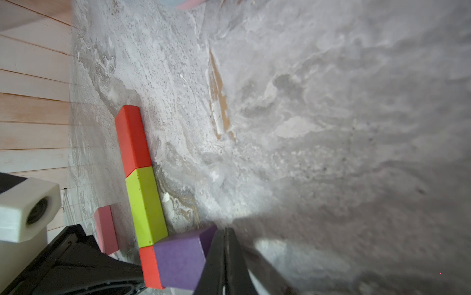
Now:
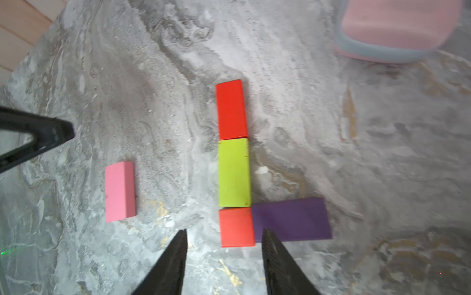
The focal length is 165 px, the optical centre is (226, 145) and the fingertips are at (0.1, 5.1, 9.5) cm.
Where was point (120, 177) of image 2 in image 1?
[98, 222]
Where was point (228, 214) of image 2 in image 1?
[143, 255]
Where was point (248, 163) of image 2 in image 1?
[144, 196]
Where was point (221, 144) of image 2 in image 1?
[127, 181]
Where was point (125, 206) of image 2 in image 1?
[103, 245]
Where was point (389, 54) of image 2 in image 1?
out of view
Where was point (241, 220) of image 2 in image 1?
[150, 260]
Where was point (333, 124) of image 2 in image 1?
[205, 117]
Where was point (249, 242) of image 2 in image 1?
[158, 284]
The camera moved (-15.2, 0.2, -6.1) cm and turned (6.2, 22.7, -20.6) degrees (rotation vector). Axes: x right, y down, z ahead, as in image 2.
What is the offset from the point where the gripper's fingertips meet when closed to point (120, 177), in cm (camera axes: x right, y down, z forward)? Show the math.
Same point in image 1: (98, 222)
Lens distortion: small
With the camera's turn undone = (98, 222) rotated by (-6.2, -22.7, 20.6) degrees = (-132, 200)
Shift in x = -132 - 120 = -252 px
Pixels from centre = -132 - 226 = -358 px
Depth = (focal length * move right - pixels from centre * move ahead) / shift = (165 * (-15.2) - (-358) * (-6.1)) / (-252) = (-2508 - 2183.8) / (-252) = -4691.8 / (-252) = 18.6 cm
Right of the camera: about -11.9 cm
Down from the camera: about 3.3 cm
From the fingertips = (right, down, depth) - fingertips = (-11.9, 3.3, 18.6) - (0.1, 5.1, 9.5) = (-12.0, -1.8, 9.1) cm
If I closed now, would that point be between the fingertips? no
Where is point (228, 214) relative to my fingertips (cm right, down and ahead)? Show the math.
Same point in image 1: (143, 255)
Lens distortion: small
With the camera's turn undone = (143, 255) rotated by (-6.2, -22.7, 20.6) degrees = (-50, 270)
Shift in x = -50 - 228 = -278 px
Pixels from centre = -50 - 226 = -276 px
Depth = (focal length * move right - pixels from centre * move ahead) / shift = (165 * (-15.2) - (-276) * (-6.1)) / (-278) = (-2508 - 1683.6) / (-278) = -4191.6 / (-278) = 15.1 cm
Right of the camera: about 0.2 cm
Down from the camera: about 5.9 cm
From the fingertips = (right, down, depth) - fingertips = (0.2, 5.9, 15.1) - (0.1, 5.1, 9.5) = (0.1, 0.8, 5.6) cm
If I closed now, would that point be between the fingertips? no
